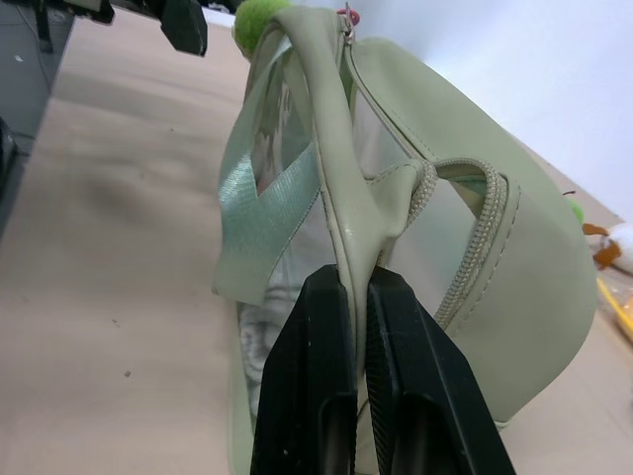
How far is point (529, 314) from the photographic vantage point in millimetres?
106

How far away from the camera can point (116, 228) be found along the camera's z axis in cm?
25.8

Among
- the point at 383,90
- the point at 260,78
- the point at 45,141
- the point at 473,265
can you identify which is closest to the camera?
the point at 473,265

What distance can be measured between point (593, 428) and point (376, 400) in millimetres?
266

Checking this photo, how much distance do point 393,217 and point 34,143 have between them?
31.7 centimetres

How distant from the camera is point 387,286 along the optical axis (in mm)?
81

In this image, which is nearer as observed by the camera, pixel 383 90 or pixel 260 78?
pixel 383 90

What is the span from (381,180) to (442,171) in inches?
0.70

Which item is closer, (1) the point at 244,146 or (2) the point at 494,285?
(2) the point at 494,285

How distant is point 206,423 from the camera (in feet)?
0.60

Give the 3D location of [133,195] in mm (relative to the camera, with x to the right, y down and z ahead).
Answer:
(-132, -31, 287)

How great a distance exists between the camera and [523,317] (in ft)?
0.35

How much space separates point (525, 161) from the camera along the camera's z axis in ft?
0.37

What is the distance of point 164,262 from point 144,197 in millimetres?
68

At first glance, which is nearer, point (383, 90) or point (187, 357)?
point (383, 90)

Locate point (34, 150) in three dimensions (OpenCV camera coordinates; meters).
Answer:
(-0.210, -0.066, 0.292)

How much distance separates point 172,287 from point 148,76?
0.31 m

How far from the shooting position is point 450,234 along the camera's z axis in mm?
98

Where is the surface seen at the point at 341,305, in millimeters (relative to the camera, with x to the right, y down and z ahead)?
(6, 13, 72)

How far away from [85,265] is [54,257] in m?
0.02

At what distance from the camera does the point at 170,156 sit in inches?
13.31

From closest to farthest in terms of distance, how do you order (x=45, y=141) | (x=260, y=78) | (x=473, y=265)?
(x=473, y=265) → (x=260, y=78) → (x=45, y=141)

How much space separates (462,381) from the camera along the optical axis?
6.3 centimetres
